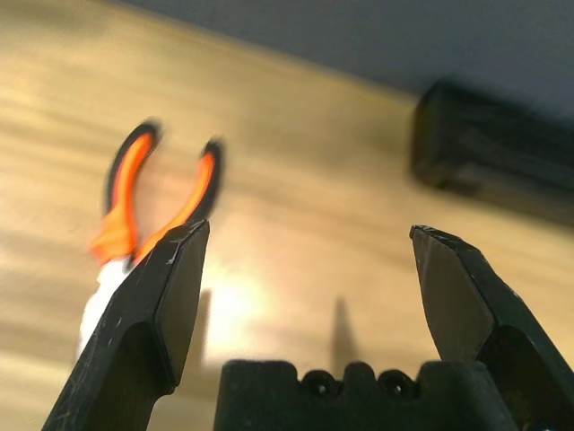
How far is the spot at pixel [133, 398] from where the picture was taken, in cm? Answer in JSON. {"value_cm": 7.3}
How far is the pliers @ [122, 205] from where the picture was taken, in cm? Answer in JSON. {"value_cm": 19.6}
How far is the spot at pixel [120, 225] from where the picture was taken, in cm? Answer in JSON. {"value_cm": 19.2}
